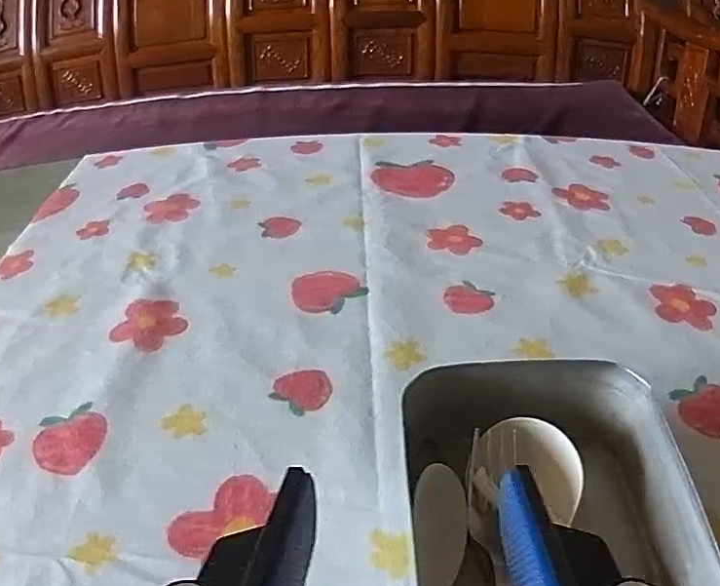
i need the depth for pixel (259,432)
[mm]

Around 320 mm.

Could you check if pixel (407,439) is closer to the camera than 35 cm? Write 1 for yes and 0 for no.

1

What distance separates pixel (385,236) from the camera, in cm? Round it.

Around 48 cm.

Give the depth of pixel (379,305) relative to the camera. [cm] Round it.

Around 41 cm.

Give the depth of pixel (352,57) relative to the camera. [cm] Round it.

Around 122 cm.

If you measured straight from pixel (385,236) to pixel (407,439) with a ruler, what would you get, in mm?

Around 250 mm.

